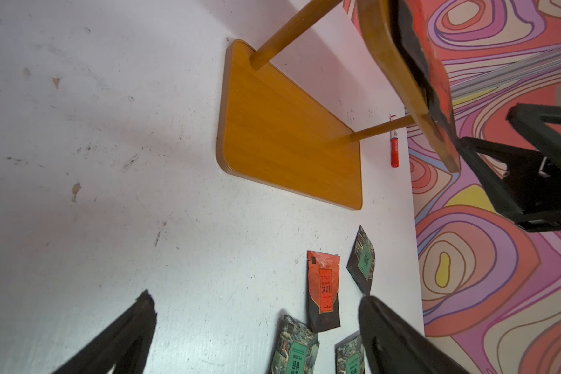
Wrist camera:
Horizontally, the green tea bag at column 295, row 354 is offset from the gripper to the right.
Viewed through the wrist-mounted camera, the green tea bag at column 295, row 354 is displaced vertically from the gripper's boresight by 161 mm down.
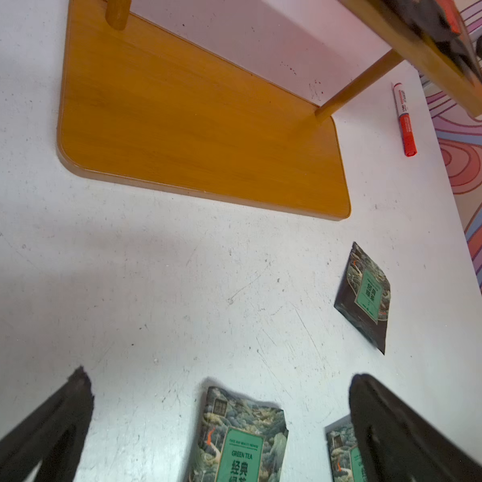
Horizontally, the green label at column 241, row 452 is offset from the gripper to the right.
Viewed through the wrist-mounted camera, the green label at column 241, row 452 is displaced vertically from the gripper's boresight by 111 mm down.
